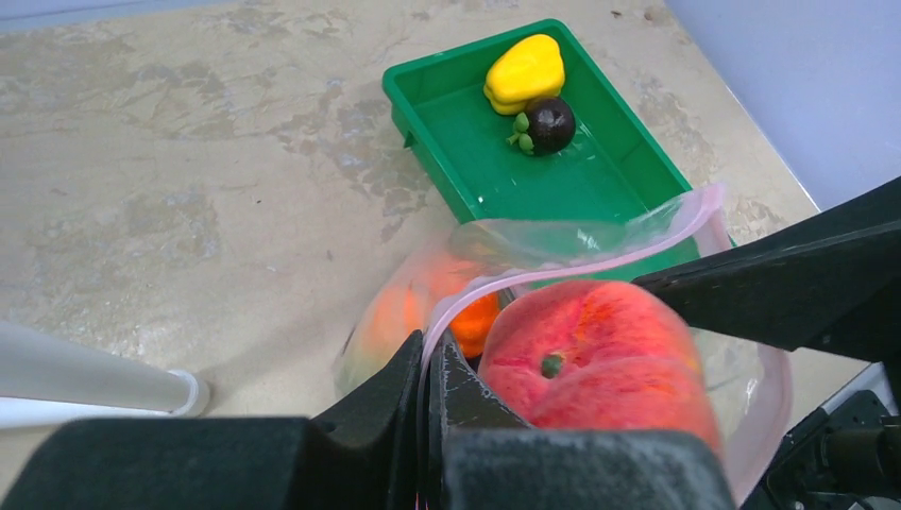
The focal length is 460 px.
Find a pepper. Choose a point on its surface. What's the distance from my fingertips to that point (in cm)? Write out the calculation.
Where the fingertips would meet: pixel (432, 334), depth ≈ 14.8 cm
Pepper: pixel (527, 74), depth ≈ 50.1 cm
Ahead = object depth - fingertip depth = 50.1 - 14.8 = 35.3 cm
Right of the fingertips ≈ 8.5 cm
Down from the fingertips ≈ -22.7 cm
Total distance = sqrt(ahead^2 + right^2 + down^2) = sqrt(35.3^2 + 8.5^2 + (-22.7)^2) = 42.8 cm
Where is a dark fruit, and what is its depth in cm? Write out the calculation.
Location: (545, 122)
Edge pixels: (521, 150), (566, 105)
Apparent size = sqrt((566 - 521)^2 + (150 - 105)^2) = 64 px
Physical size ≈ 6.7 cm
Depth = focal length * physical size / apparent size = 460 * 6.7 / 64 = 48.2 cm
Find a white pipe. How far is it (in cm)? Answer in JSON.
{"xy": [54, 371], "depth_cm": 17.4}
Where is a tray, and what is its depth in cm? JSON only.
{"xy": [611, 175], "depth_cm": 55.2}
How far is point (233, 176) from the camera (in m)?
0.441
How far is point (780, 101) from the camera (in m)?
0.669
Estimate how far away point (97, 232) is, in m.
0.393
